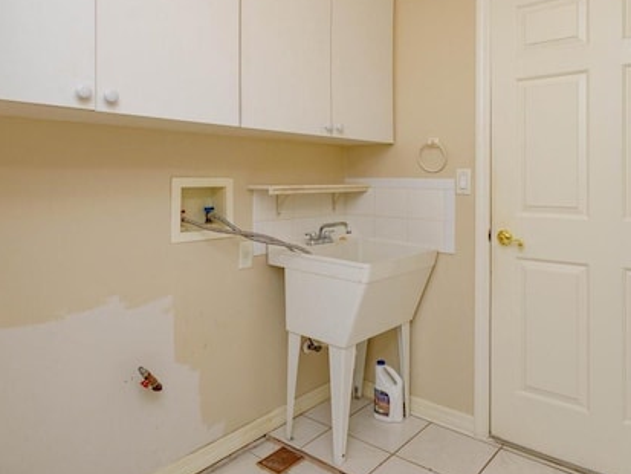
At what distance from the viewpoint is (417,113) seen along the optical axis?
7.39 ft

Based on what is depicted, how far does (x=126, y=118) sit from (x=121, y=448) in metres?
1.15

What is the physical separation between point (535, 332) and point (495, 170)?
0.71 meters

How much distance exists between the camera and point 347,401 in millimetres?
1977

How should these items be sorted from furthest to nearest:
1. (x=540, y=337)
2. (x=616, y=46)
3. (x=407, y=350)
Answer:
(x=407, y=350)
(x=540, y=337)
(x=616, y=46)

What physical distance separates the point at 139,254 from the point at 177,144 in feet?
1.45

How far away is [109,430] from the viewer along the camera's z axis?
5.66ft

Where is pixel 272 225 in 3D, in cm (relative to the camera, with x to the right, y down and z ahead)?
(-20, -6, 222)

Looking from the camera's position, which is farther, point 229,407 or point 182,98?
point 229,407

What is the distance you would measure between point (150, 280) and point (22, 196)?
20.1 inches

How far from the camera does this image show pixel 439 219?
2225 mm

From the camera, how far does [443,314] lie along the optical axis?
88.9 inches

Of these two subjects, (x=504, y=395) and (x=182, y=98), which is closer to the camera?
(x=182, y=98)

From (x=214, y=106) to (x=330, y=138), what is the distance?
65 cm

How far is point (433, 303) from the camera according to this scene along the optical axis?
229cm

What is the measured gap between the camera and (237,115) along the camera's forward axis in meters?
1.62

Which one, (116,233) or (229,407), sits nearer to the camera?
(116,233)

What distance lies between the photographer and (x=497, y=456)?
6.70 feet

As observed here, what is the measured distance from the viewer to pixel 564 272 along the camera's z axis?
189 cm

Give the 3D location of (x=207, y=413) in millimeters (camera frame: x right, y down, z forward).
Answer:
(-439, 717, 2016)

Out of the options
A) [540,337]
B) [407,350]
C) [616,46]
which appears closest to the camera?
[616,46]

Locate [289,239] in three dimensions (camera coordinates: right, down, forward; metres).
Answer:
(-0.12, 0.01, 2.30)

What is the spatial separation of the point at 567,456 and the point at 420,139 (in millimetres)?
1495
